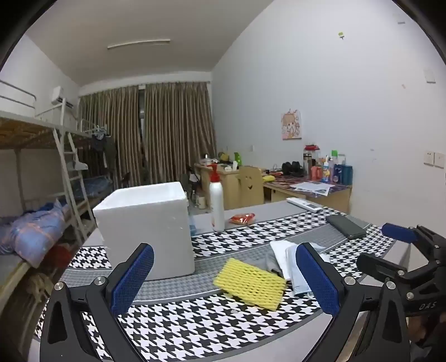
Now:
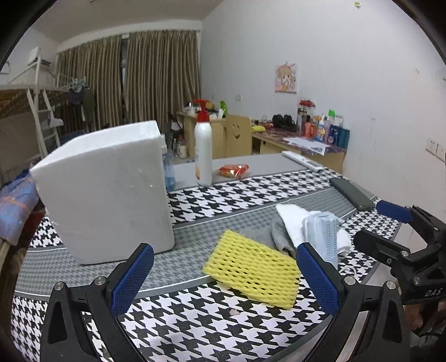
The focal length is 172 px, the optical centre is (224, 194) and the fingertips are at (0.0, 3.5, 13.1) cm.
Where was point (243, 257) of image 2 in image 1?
[241, 275]
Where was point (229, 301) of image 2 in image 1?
[231, 305]
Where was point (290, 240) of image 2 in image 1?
[278, 265]
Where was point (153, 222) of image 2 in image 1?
[181, 254]
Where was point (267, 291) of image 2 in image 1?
[258, 297]
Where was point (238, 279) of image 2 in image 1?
[237, 288]
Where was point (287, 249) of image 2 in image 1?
[275, 271]
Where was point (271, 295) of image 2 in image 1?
[260, 300]
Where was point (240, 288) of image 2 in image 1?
[239, 295]
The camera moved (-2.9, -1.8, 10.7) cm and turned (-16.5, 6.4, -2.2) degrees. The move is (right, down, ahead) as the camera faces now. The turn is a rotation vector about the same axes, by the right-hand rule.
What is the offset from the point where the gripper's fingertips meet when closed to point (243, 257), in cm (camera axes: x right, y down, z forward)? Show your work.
Same point in image 1: (241, 275)
Lens distortion: too large to triangulate
Depth by eye ≈ 19.3 cm
Right of the camera ≈ 2.3 cm
Down from the camera ≈ 7.5 cm
Offset = (right, down, depth) - fingertips = (2.3, 7.5, 19.3) - (0.0, 3.5, 13.1) = (2.3, 4.0, 6.2) cm
Would closing now pinch that exact spot? no
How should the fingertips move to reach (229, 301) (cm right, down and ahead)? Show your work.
Same point in image 1: (231, 305)
Lens distortion: too large to triangulate
Depth by eye ≈ 16.6 cm
Right of the camera ≈ 0.6 cm
Down from the camera ≈ 12.1 cm
Offset = (right, down, depth) - fingertips = (0.6, 12.1, 16.6) - (0.0, 3.5, 13.1) = (0.6, 8.6, 3.5) cm
Would closing now pinch that exact spot? no
